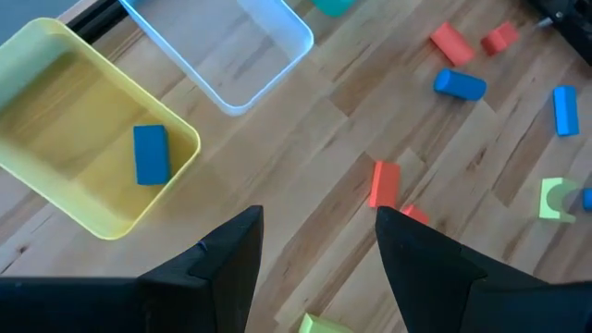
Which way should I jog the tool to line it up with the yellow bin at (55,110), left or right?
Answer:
left
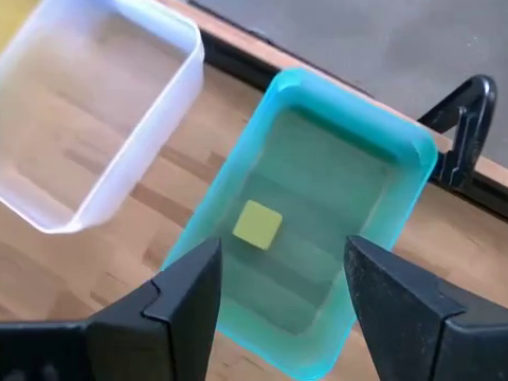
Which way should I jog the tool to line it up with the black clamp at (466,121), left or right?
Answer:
right
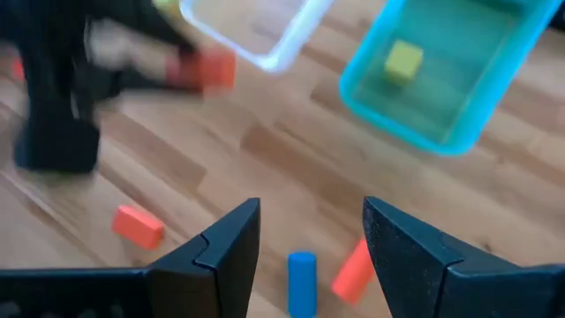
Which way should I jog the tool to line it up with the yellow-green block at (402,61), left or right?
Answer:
right
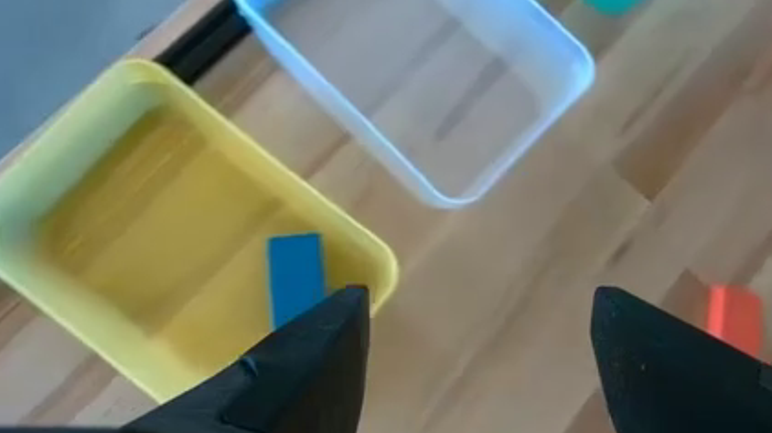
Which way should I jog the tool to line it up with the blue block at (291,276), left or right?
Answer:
left
